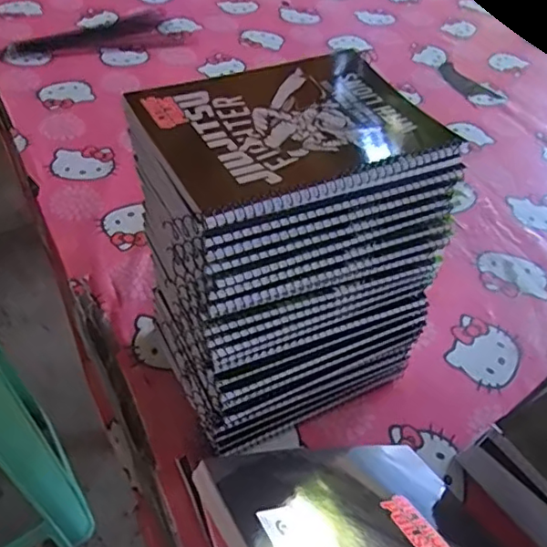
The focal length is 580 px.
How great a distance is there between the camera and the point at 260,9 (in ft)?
3.824

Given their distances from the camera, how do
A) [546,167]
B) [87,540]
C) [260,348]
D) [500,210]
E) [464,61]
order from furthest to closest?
[87,540], [464,61], [546,167], [500,210], [260,348]

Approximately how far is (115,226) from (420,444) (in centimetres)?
41.5

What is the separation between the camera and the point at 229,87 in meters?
0.429

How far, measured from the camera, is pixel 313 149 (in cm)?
38.7

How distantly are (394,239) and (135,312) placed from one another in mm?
300

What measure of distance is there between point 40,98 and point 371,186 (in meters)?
0.669

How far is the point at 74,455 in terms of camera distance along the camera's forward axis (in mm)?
1375

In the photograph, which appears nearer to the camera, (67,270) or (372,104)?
(372,104)

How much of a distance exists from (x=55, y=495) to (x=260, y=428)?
80.2 centimetres

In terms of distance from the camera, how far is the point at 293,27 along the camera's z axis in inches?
43.66

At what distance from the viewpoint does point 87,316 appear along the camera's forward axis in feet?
1.948

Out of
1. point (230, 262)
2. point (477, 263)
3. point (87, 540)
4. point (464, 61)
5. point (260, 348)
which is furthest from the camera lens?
point (87, 540)

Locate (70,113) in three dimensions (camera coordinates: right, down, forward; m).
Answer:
(-0.296, -0.233, 0.846)

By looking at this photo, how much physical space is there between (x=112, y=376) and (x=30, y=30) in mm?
761

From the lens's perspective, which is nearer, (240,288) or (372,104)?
(240,288)

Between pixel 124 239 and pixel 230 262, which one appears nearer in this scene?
pixel 230 262

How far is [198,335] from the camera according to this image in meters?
0.392

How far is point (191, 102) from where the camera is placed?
41.3 centimetres

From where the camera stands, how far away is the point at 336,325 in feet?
1.493

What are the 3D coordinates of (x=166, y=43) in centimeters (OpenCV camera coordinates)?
(-18.8, -40.5, 102.0)

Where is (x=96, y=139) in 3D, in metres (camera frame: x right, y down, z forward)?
(-0.244, -0.184, 0.799)

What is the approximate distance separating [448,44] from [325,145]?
86.3cm
